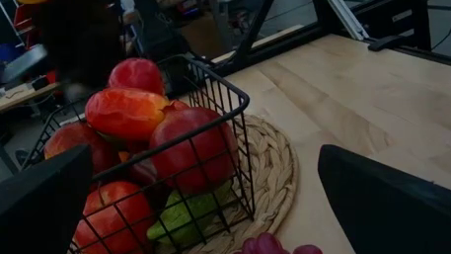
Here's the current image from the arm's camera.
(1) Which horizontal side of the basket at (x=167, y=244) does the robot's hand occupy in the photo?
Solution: Right.
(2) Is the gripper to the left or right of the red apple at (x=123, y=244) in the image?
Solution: Right.
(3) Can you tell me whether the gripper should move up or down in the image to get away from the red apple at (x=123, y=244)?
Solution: Up.
